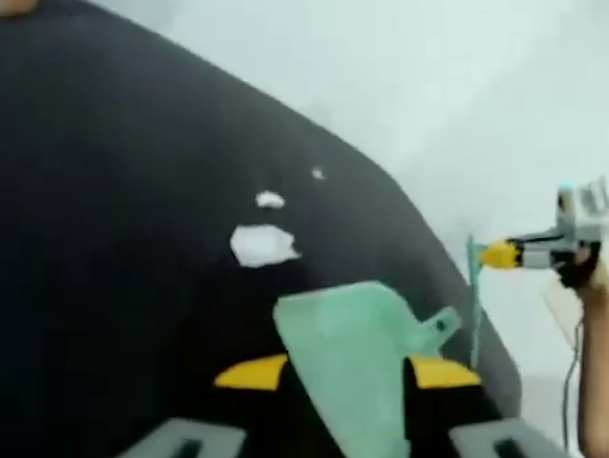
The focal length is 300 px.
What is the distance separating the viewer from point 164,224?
0.165 m

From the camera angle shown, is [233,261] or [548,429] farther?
[548,429]

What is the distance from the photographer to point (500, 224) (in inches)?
24.38

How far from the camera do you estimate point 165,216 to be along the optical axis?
0.170 metres

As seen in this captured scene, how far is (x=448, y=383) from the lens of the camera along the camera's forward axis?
0.264 feet

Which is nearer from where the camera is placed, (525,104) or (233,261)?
(233,261)

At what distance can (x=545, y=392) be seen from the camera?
471mm

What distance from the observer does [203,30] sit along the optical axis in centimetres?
34.6

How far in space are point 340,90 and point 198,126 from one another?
1.238 ft

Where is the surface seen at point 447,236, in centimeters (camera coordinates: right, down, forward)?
(37.4, 2.0, 71.2)

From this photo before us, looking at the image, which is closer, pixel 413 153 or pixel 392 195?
pixel 392 195

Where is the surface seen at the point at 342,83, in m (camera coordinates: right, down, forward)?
(0.067, -0.287, 0.528)

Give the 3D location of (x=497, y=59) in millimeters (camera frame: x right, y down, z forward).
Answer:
(507, -465, 573)

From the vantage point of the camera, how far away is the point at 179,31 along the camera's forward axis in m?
0.331

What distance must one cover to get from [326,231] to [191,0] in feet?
1.220

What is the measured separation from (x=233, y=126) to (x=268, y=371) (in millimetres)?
273

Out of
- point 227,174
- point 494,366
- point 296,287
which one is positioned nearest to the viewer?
point 296,287

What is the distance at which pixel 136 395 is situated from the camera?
9.4cm

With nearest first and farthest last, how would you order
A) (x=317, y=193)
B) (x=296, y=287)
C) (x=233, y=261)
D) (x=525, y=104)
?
1. (x=233, y=261)
2. (x=296, y=287)
3. (x=317, y=193)
4. (x=525, y=104)

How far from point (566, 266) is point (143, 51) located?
54.2 centimetres

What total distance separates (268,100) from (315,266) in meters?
0.329

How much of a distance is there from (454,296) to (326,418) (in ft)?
1.480

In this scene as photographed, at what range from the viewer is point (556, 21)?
465 mm
